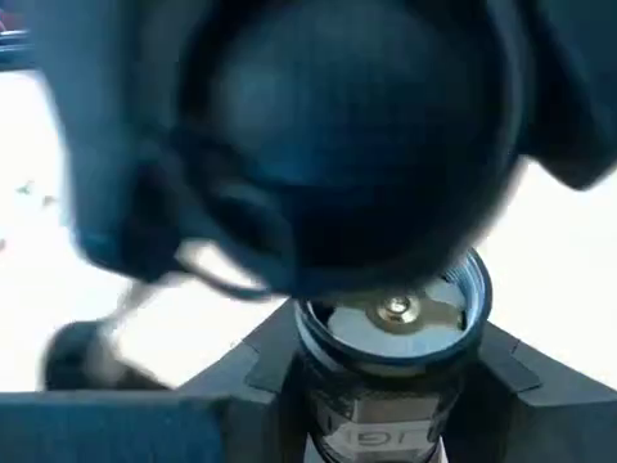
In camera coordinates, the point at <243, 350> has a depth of 71 millimetres.
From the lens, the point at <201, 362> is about 170 millimetres away.
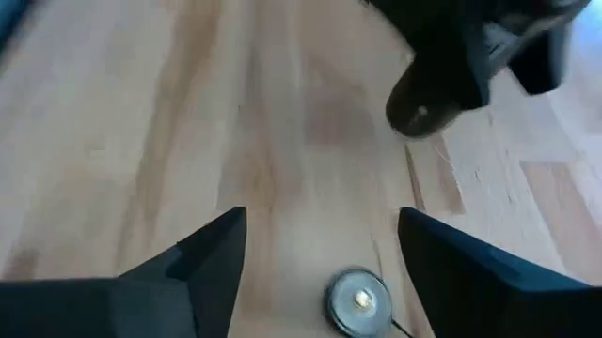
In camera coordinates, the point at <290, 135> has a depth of 177 millimetres.
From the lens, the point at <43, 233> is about 139 millimetres away.
